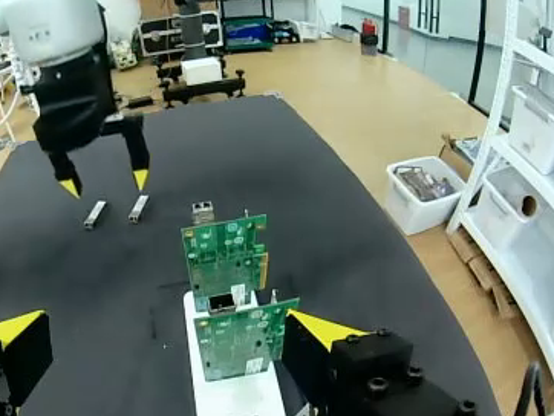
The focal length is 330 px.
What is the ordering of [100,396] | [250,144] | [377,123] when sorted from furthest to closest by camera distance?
[377,123] > [250,144] > [100,396]

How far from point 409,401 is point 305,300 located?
302 mm

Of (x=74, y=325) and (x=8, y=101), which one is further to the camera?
(x=8, y=101)

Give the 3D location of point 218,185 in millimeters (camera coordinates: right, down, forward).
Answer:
(-92, -35, 498)

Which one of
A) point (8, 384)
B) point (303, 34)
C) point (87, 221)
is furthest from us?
point (303, 34)

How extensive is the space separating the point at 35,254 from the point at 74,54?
29.4 cm

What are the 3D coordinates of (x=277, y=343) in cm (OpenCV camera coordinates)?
(0.5, 10.0, 22.8)

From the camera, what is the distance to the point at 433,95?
110.31 inches

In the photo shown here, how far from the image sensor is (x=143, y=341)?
297 mm

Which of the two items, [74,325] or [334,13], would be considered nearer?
[74,325]

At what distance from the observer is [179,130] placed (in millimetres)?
622

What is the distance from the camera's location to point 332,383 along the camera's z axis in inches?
3.08

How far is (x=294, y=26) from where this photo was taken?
3.491 meters

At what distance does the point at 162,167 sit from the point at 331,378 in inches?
20.14

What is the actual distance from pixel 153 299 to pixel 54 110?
0.236 m

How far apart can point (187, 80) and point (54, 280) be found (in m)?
2.196

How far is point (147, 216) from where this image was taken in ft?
1.440

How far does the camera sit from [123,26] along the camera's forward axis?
2838 mm

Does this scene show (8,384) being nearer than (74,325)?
Yes

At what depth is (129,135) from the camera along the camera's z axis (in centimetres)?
33.5

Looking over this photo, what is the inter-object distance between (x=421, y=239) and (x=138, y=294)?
1.428 m

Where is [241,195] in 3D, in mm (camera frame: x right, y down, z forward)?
(-54, -20, 486)

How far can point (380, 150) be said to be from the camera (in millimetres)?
1974
